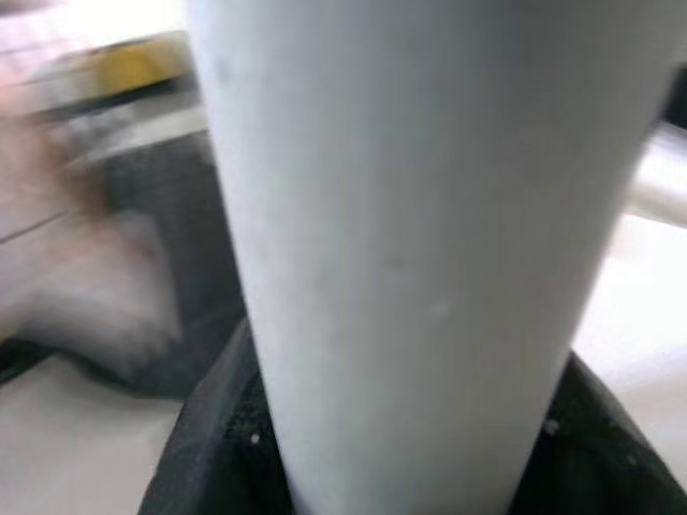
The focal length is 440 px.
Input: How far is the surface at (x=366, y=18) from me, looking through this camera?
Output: approximately 4 cm
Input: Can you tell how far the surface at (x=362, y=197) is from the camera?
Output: approximately 4 cm
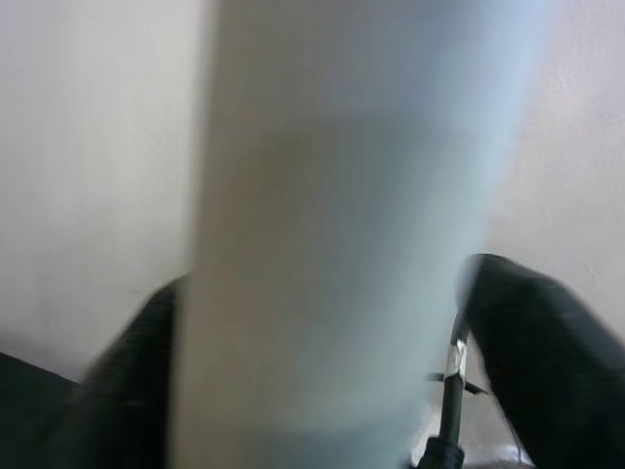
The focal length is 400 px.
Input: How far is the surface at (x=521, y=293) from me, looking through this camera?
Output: approximately 7 cm
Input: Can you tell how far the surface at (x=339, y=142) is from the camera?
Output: approximately 10 cm
